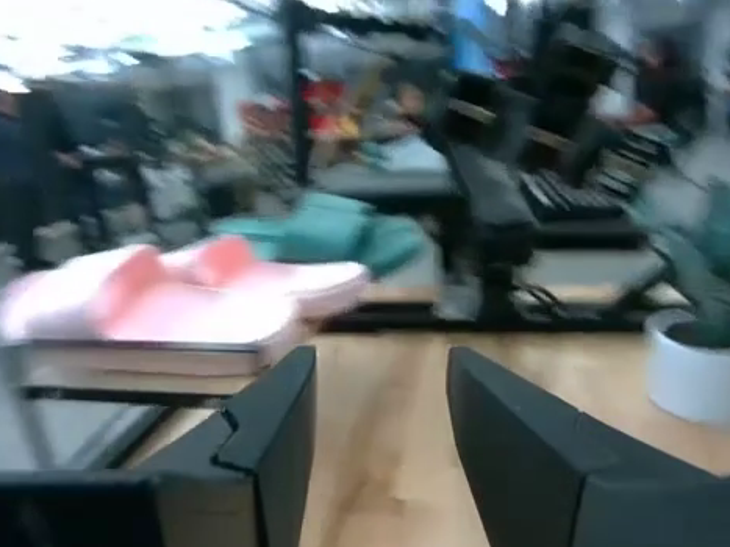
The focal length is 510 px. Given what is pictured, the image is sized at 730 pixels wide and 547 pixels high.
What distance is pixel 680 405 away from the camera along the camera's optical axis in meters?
0.50

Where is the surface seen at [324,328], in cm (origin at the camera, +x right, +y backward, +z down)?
(-6.1, -75.2, 8.3)

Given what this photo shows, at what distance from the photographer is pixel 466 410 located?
0.09m

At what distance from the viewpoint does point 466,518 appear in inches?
15.86

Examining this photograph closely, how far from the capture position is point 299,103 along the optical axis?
1151mm

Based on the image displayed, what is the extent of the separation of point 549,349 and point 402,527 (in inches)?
12.97

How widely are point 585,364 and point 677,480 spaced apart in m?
0.60

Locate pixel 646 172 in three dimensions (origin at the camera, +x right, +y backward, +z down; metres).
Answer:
(0.235, -0.436, -0.084)

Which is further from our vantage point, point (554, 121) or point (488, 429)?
point (554, 121)

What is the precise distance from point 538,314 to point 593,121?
0.32 metres

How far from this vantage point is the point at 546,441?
67mm

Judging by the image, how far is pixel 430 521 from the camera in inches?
15.83

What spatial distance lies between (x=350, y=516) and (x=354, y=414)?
0.460ft

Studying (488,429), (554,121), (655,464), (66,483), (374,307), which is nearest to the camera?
(66,483)

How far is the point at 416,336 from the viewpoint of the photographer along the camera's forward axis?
0.70m

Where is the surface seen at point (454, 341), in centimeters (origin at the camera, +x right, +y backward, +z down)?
(11.8, -68.5, 9.1)

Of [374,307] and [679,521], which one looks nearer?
[679,521]

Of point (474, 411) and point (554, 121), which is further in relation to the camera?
point (554, 121)

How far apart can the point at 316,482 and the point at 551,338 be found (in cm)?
36.9

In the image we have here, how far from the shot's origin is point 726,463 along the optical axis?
436 millimetres

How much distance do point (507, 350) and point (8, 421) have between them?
237.8 cm

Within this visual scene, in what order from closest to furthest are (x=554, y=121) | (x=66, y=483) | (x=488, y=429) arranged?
(x=66, y=483) → (x=488, y=429) → (x=554, y=121)

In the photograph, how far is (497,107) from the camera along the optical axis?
0.45 m
